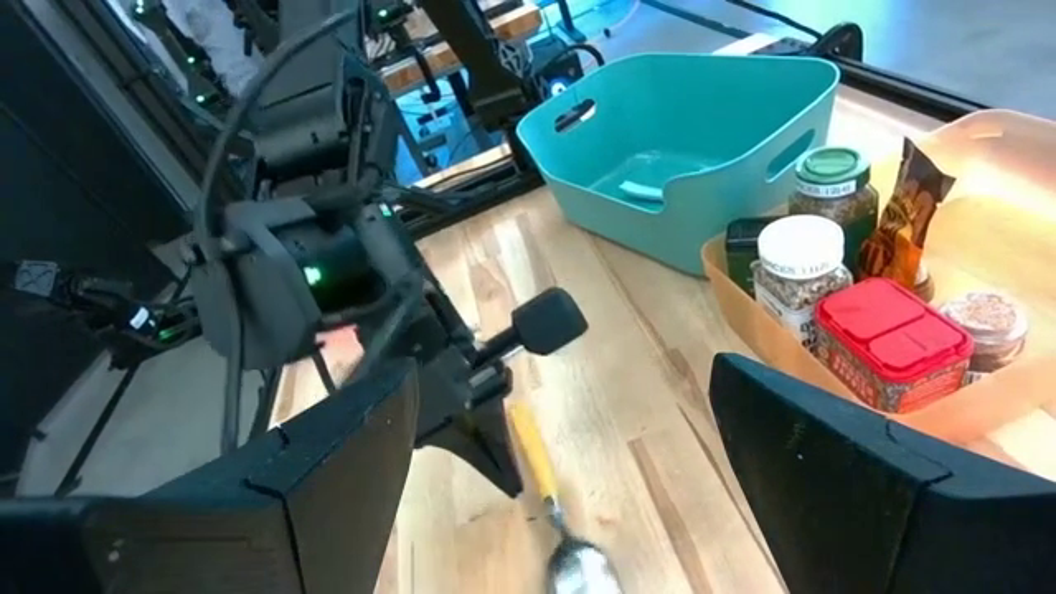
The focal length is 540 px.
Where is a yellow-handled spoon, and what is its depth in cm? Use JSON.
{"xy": [573, 561], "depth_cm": 32.6}
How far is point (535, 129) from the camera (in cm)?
59.1
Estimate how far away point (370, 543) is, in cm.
8.2
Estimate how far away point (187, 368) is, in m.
2.46
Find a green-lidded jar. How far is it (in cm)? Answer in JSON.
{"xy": [837, 197], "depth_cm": 34.5}
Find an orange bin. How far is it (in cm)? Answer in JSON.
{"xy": [992, 236], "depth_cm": 39.3}
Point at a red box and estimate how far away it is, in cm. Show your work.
Position in the image: (893, 347)
Edges: (854, 392), (921, 300)
Apparent size = √((921 − 854)² + (392 − 300)²) = 114 px
Actual size ≈ 5.9 cm
Depth = focal length × actual size ÷ apparent size = 540 × 5.9 ÷ 114 = 27.9 cm
